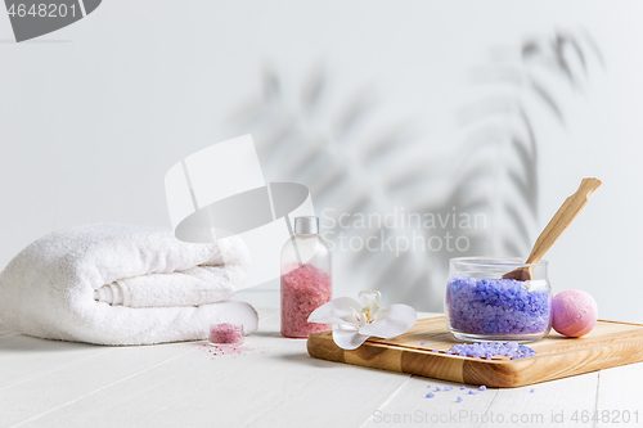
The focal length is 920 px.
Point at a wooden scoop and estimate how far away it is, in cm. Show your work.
Pixel: (556, 228)
Edges: (516, 278), (594, 179)
Apparent size = sqrt((594 - 516)**2 + (278 - 179)**2) = 126 px
Actual size ~ 11.5 cm
Depth = focal length * actual size / apparent size = 920 * 11.5 / 126 = 84.0 cm
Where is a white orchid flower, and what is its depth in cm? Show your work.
Pixel: (363, 319)
Edges: (309, 319), (417, 319)
Apparent size = 417 - 309 = 108 px
Actual size ~ 9.8 cm
Depth = focal length * actual size / apparent size = 920 * 9.8 / 108 = 83.5 cm
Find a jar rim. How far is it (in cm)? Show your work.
Pixel: (494, 261)
Edges: (450, 260), (547, 262)
Apparent size = sqrt((547 - 450)**2 + (262 - 260)**2) = 97 px
Actual size ~ 9.2 cm
Depth = focal length * actual size / apparent size = 920 * 9.2 / 97 = 87.3 cm
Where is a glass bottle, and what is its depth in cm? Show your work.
Pixel: (304, 278)
Edges: (300, 337), (309, 217)
Apparent size = sqrt((309 - 300)**2 + (337 - 217)**2) = 120 px
Actual size ~ 12.1 cm
Depth = focal length * actual size / apparent size = 920 * 12.1 / 120 = 92.8 cm
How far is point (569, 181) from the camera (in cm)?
106.3
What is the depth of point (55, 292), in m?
0.86
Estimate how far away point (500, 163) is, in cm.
108.4
